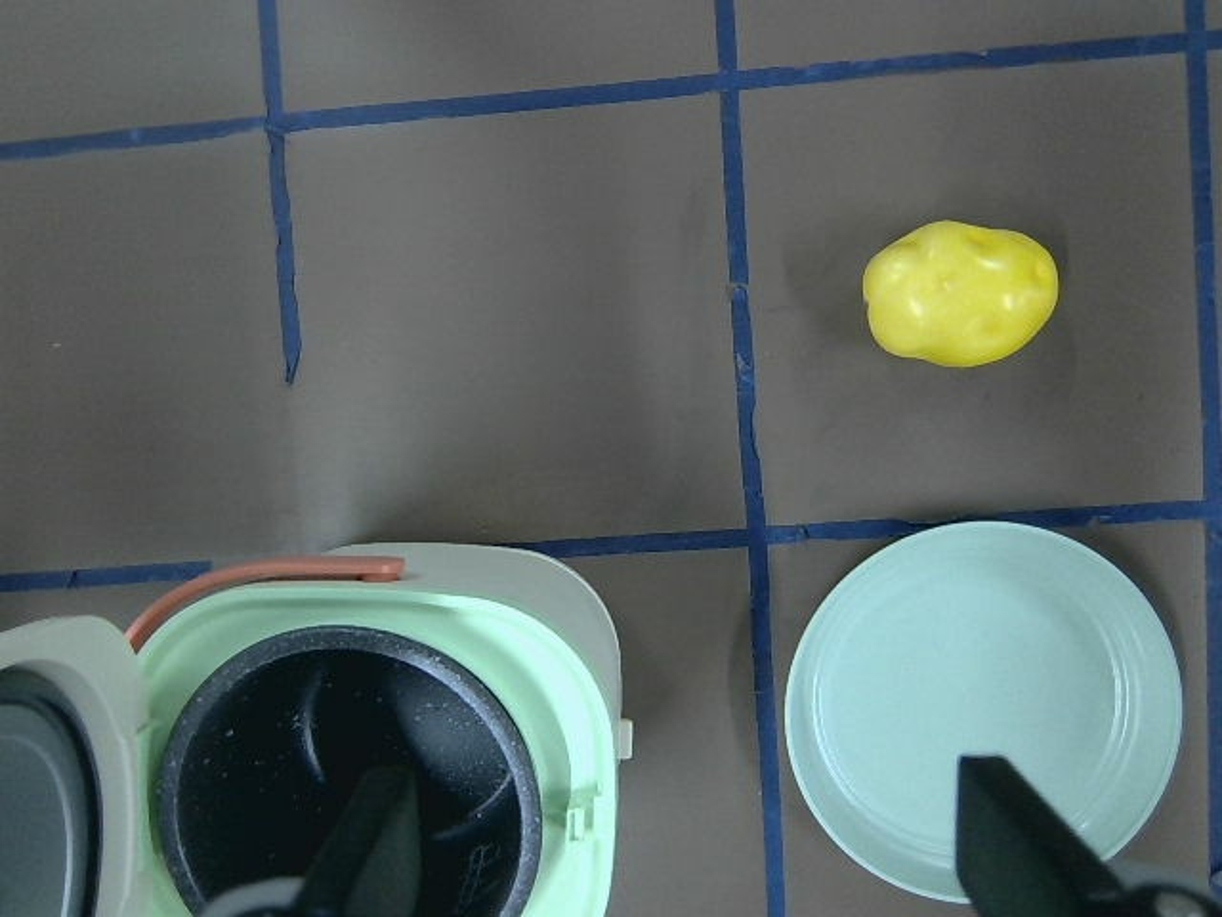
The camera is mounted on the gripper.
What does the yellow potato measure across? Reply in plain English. For the yellow potato, the width is 8.9 cm.
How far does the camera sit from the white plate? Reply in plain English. In camera coordinates, the white plate has a depth of 46.6 cm.
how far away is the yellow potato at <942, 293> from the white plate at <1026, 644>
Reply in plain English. The 3D distance between the white plate at <1026, 644> and the yellow potato at <942, 293> comes to 19.4 cm.
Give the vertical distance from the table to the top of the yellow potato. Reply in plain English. Measured up from the table, the highest point of the yellow potato is at 5.1 cm.
